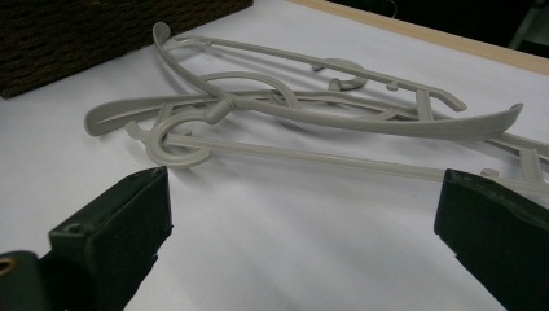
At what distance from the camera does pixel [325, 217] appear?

19.9 cm.

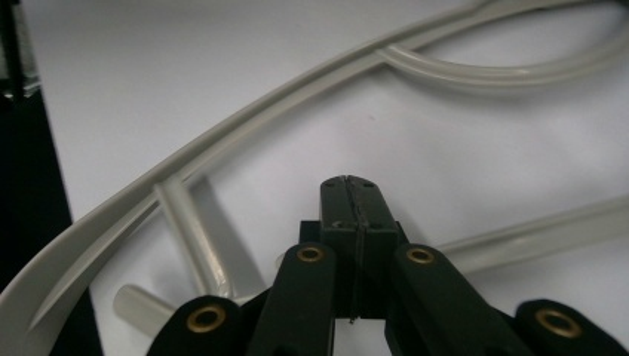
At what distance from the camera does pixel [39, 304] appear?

10.5 cm.

